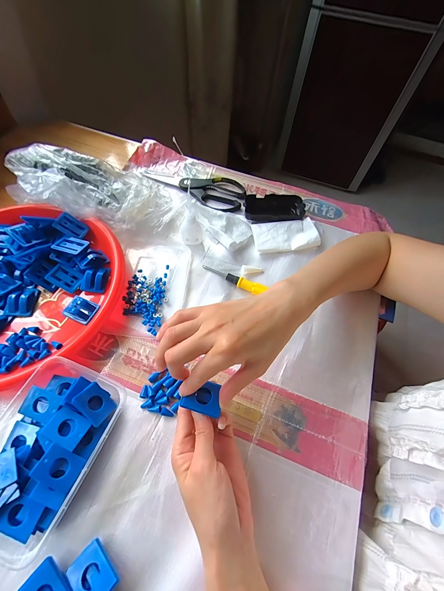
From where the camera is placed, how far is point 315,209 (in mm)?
513

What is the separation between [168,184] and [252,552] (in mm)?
557

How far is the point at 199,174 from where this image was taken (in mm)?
543

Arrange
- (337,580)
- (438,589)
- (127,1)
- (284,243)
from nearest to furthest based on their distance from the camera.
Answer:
(438,589), (337,580), (284,243), (127,1)

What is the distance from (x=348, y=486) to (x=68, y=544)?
300 millimetres

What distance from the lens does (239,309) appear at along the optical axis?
261 mm

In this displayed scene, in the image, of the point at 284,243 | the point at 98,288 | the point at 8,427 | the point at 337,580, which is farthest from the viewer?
the point at 284,243

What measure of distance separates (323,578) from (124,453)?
0.238 metres

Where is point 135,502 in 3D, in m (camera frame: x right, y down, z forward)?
(-0.093, 0.224, 0.274)

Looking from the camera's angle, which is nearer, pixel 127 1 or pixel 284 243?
pixel 284 243

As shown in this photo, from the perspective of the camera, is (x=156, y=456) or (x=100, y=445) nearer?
(x=100, y=445)

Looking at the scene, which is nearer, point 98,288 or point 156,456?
point 156,456

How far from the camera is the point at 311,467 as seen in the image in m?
0.295

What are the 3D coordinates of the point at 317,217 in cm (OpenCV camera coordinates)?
(18.9, -15.4, 50.1)

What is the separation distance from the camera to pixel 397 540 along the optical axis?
27.0cm

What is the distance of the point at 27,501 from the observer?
24.8 centimetres

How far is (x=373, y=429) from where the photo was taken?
1.140 ft

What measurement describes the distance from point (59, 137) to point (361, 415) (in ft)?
2.673

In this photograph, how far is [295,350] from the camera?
0.365 meters

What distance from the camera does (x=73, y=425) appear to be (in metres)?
0.282

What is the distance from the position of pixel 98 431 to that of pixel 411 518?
1.120ft

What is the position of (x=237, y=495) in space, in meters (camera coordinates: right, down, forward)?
(0.015, 0.196, 0.248)

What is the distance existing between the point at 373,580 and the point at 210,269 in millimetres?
403
